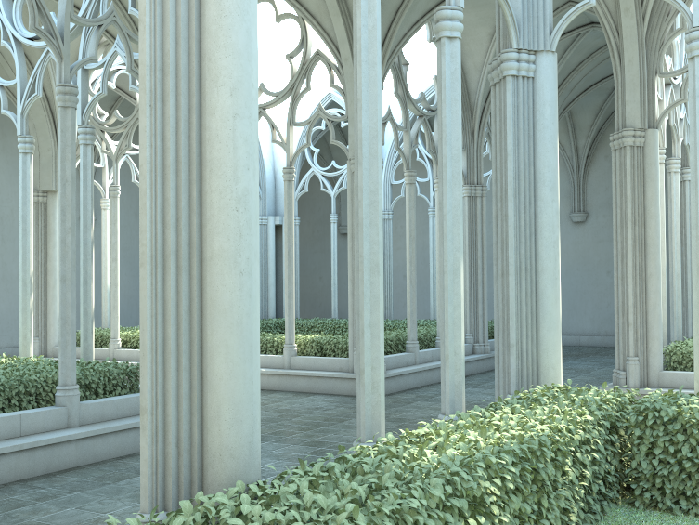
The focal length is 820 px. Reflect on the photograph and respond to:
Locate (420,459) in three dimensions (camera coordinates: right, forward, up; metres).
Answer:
(0.39, 4.57, -1.10)

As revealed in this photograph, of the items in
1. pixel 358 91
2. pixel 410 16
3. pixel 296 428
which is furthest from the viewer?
pixel 410 16

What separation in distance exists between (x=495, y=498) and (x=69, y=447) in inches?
222

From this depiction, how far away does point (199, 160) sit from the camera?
392cm

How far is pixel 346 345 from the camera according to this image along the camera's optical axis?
1498 cm

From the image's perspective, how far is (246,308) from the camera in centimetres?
390

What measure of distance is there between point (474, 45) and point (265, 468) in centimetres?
1168

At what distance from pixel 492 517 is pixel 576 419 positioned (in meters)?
1.58

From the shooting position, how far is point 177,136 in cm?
389

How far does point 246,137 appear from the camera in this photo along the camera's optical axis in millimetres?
3926

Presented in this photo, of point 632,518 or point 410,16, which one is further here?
point 410,16

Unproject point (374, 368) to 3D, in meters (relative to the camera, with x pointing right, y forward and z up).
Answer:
(0.17, 5.44, -0.70)

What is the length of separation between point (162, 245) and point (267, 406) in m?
9.27

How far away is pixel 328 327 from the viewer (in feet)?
77.4

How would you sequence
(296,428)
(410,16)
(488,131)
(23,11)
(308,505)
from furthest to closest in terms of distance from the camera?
(488,131)
(23,11)
(410,16)
(296,428)
(308,505)

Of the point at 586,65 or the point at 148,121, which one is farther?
the point at 586,65

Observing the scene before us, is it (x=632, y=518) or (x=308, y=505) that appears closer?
(x=308, y=505)

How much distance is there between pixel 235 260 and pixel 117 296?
14496 mm

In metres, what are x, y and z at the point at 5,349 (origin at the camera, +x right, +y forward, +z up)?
(-9.29, 22.57, -2.36)

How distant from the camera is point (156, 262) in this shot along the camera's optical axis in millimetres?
3836

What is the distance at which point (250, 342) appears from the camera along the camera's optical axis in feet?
12.8

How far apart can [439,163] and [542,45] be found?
2039 millimetres

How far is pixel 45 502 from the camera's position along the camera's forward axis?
7.20 m
